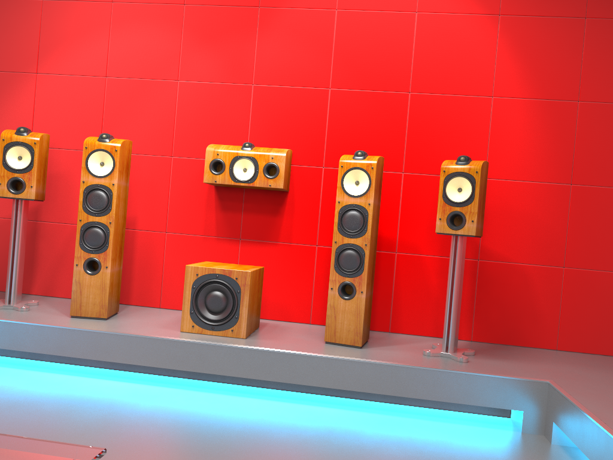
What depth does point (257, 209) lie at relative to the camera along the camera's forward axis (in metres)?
3.42

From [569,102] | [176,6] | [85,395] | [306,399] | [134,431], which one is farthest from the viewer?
[176,6]

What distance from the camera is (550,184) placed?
320 cm

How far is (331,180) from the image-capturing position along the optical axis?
3359 millimetres

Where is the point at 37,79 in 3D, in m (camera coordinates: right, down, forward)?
(-1.83, -1.02, 3.60)

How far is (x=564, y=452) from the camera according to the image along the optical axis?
2.27 meters

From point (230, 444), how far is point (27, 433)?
77cm

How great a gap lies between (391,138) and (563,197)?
1.09 meters

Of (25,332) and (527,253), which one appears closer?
(25,332)

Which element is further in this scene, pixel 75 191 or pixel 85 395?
pixel 75 191

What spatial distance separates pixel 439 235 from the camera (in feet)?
10.8

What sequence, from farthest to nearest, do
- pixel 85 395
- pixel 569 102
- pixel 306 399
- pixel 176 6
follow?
pixel 176 6 > pixel 569 102 > pixel 306 399 > pixel 85 395

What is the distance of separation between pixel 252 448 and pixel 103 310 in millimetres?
1374

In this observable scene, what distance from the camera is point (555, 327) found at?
3.19 m

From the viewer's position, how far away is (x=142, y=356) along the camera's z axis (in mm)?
2682

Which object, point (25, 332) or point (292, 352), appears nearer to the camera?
point (292, 352)

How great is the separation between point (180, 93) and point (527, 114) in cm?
219

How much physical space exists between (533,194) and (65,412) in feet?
9.05

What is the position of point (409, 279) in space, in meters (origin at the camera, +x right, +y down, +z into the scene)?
(0.64, 0.31, 3.30)

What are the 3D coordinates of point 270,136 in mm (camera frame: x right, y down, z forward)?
(-229, -601, 3407)

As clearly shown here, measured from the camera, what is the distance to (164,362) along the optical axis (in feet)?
8.75

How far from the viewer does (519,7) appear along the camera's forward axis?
127 inches

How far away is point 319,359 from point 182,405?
670 mm
